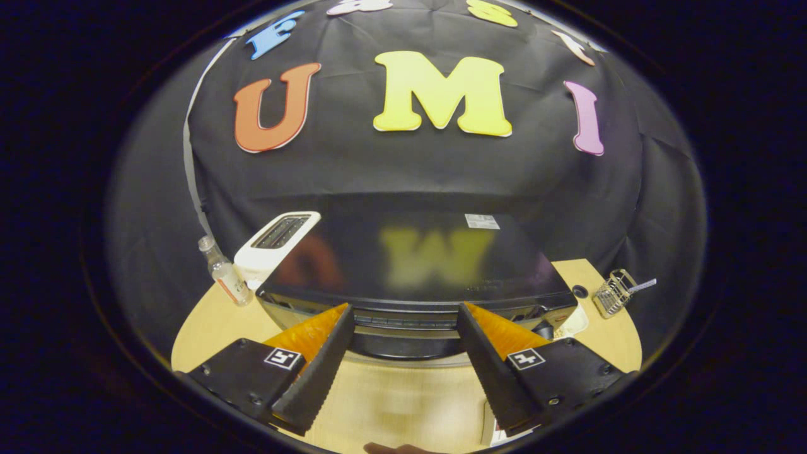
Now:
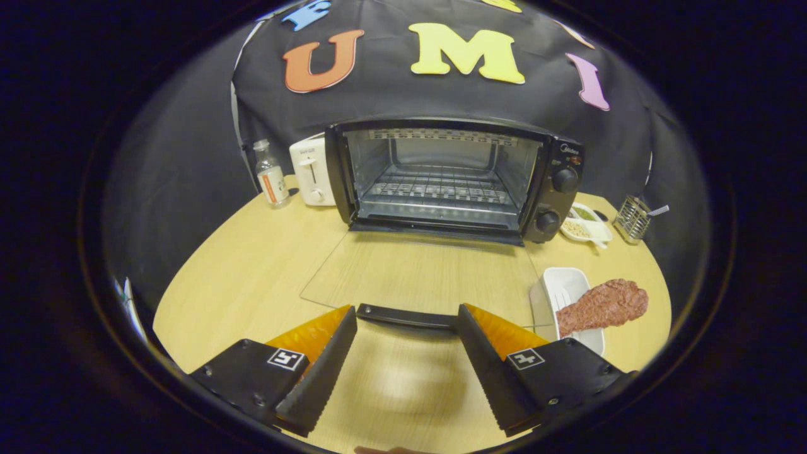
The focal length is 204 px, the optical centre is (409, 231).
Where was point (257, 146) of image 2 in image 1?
[204, 245]
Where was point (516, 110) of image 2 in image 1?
[499, 175]
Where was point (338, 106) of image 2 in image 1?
[290, 175]
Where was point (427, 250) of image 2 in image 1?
[394, 381]
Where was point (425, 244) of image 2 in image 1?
[392, 375]
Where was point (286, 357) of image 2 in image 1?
on the gripper
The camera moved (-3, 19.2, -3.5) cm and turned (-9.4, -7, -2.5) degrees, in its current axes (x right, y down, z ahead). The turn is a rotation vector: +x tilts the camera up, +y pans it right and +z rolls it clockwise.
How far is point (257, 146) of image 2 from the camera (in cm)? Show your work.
Match in image 1: (204, 245)
Lens distortion: too large to triangulate
Depth by eye: about 32.0 cm
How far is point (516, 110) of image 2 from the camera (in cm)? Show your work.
Match in image 1: (499, 175)
Lens distortion: too large to triangulate
Depth by eye: about 43.4 cm
